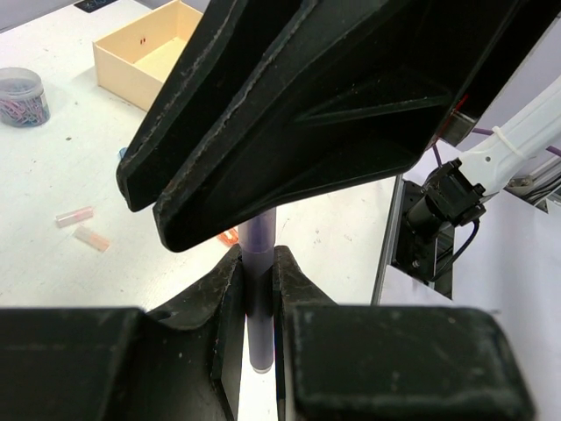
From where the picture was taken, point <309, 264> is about 48.3 cm away.
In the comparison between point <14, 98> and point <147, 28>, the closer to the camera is point <14, 98>.
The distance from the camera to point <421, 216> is 54.5 cm.
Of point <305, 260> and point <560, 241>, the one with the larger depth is point <560, 241>.
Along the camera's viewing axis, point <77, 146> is 47.0 cm out.
